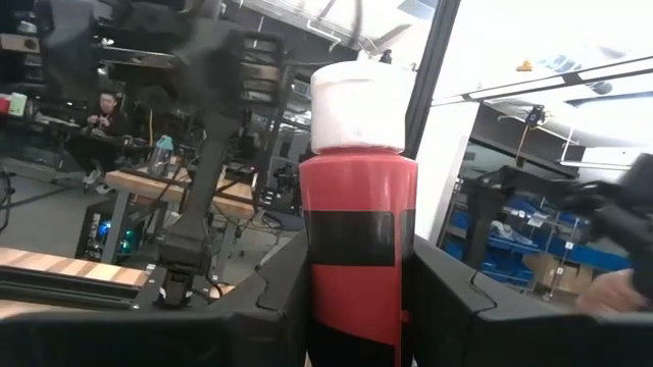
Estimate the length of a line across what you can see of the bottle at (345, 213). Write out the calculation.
Physical size ≈ 2.9 cm
Edge pixels: (304, 214), (415, 213)
Size in pixels = sqrt((415 - 304)^2 + (214 - 213)^2) = 111 px
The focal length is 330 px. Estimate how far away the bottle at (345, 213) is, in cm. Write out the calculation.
Depth = focal length * physical size / size in pixels = 330 * 2.9 / 111 = 8.6 cm
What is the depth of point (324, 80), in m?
0.086
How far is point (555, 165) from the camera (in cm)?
475.0
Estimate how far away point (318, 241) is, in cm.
8.6
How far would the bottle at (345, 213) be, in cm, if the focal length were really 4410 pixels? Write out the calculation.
Depth = focal length * physical size / size in pixels = 4410 * 2.9 / 111 = 115.2 cm
